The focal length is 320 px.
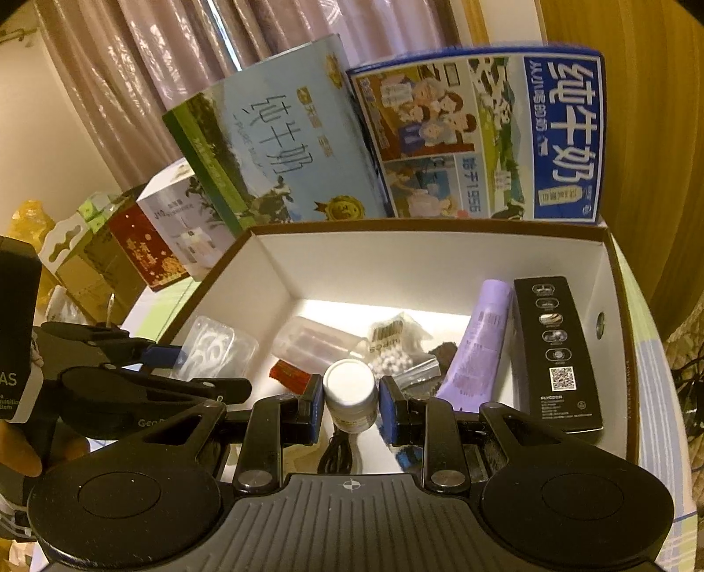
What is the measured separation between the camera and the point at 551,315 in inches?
7.46

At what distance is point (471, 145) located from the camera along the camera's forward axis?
314 mm

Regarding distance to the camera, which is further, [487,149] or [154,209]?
[154,209]

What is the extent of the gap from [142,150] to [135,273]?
2.471 feet

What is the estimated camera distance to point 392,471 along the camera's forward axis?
23.4 centimetres

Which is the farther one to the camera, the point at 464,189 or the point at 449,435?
the point at 464,189

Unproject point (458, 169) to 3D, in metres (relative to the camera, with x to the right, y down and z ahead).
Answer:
(0.122, -0.155, 0.341)

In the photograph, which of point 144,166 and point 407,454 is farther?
point 144,166

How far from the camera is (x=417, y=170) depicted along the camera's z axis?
0.36 meters

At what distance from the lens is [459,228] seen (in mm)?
236

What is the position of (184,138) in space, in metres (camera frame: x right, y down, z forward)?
(-0.194, -0.194, 0.312)

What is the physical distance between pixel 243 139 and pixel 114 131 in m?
1.62

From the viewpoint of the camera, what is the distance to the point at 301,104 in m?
0.28

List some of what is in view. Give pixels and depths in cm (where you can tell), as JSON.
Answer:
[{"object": "purple tube", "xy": [478, 339], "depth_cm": 24.1}, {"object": "black carton", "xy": [557, 352], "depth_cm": 16.9}, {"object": "black cable", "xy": [337, 453]}, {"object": "translucent container", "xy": [315, 341], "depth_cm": 31.3}, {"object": "small white-capped bottle", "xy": [351, 392], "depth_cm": 13.0}]

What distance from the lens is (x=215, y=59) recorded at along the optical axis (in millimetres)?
929

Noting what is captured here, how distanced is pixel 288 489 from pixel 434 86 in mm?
352

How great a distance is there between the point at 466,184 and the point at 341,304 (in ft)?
0.67

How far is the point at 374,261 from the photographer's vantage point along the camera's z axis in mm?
300
